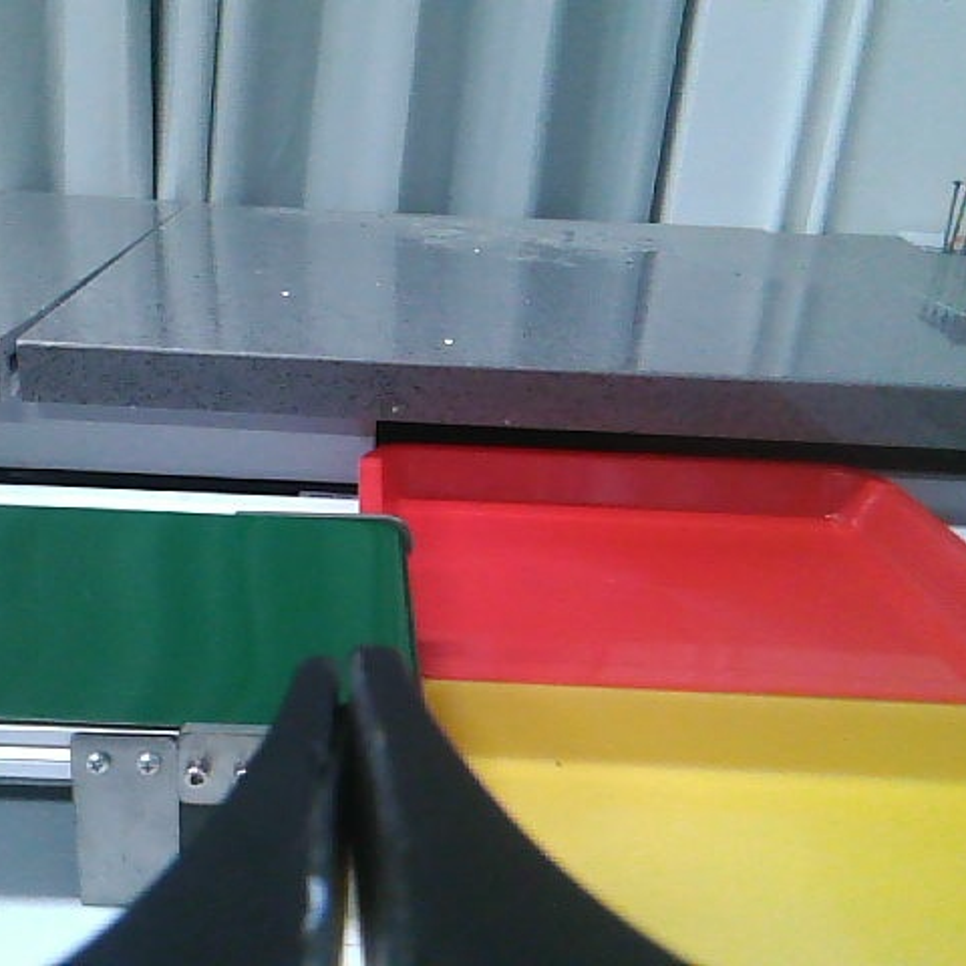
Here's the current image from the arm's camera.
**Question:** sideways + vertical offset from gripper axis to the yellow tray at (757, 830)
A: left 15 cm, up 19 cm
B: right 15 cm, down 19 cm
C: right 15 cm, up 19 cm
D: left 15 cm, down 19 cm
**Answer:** B

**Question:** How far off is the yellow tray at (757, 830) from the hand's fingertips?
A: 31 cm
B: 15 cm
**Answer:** A

